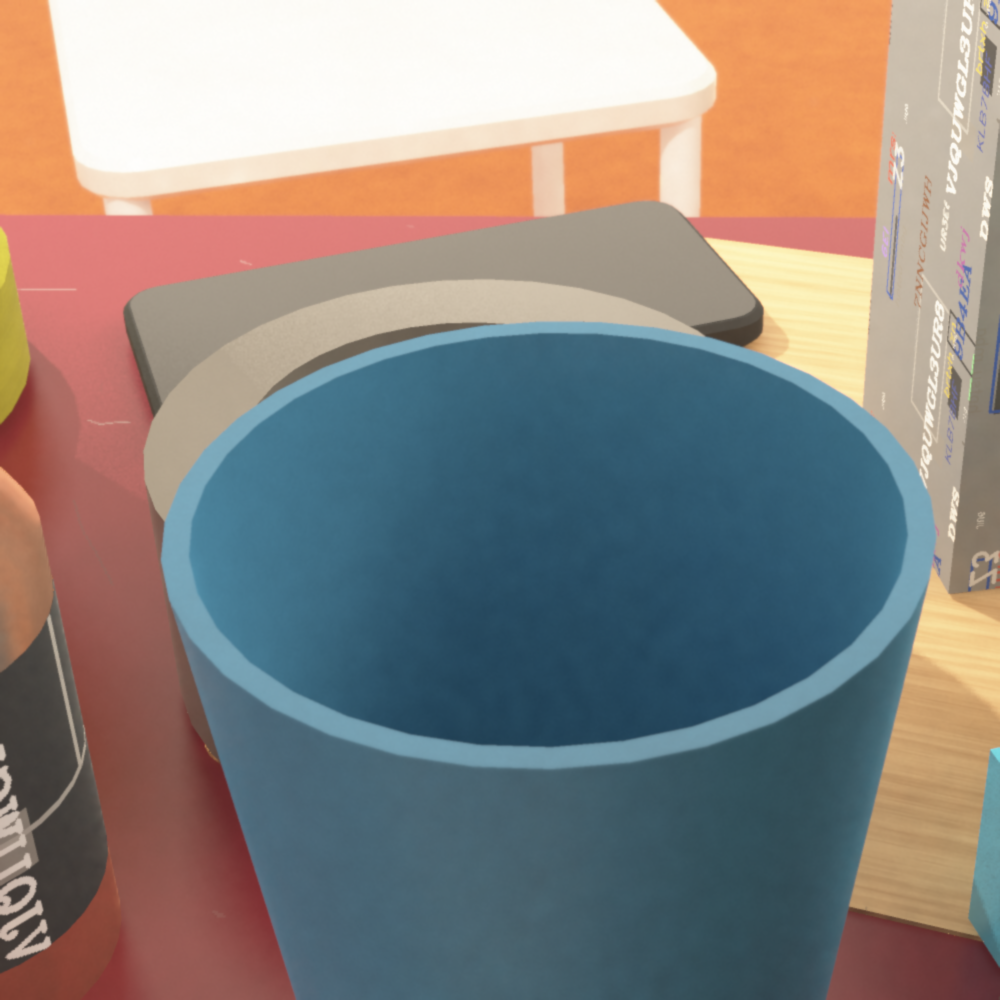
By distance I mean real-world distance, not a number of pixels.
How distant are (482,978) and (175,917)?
13.1cm

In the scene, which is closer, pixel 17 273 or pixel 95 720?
pixel 95 720

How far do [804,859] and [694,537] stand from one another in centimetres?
6.1

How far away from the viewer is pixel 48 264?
522 mm

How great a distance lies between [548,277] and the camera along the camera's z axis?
0.485 metres

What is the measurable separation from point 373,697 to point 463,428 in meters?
0.039

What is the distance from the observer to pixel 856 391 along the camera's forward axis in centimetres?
45.1

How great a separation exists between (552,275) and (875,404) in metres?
0.099

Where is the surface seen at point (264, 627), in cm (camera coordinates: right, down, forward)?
(-2.9, 1.6, 24.3)

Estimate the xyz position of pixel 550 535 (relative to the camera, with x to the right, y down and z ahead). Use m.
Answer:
(0.007, 0.005, 0.266)

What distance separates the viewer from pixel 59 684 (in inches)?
11.45

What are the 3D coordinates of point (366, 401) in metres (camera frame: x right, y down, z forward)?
(-0.017, -0.012, 0.249)

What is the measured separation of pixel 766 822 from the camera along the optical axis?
199 mm

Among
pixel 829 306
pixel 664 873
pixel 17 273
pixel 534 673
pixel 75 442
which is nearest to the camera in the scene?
pixel 664 873

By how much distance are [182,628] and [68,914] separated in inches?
4.50

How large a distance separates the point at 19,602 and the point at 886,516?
0.400 ft

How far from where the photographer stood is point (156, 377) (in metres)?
0.453

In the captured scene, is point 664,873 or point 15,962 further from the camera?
point 15,962

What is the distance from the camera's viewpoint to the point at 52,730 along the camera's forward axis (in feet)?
0.951

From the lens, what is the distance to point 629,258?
0.491m

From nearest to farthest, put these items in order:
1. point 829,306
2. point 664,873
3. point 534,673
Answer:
point 664,873
point 534,673
point 829,306

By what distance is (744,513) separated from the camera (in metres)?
0.253

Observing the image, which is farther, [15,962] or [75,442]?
[75,442]
